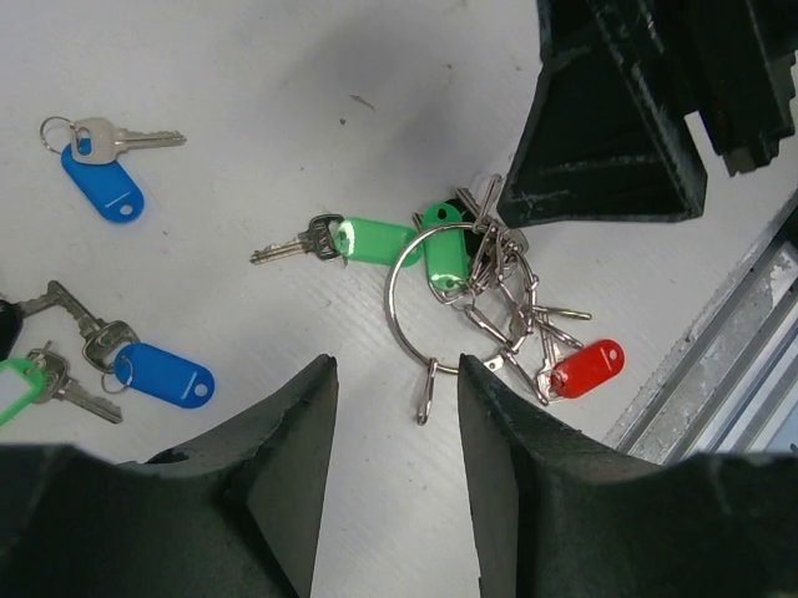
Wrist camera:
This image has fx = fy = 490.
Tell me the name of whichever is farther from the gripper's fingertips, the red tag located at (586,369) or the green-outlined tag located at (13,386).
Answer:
green-outlined tag
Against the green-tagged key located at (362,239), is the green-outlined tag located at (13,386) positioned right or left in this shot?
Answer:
left
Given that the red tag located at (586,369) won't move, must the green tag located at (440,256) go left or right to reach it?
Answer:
right
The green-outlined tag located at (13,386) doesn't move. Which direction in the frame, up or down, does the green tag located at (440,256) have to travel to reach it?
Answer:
down
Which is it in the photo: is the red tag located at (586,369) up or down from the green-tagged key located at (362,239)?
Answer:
down
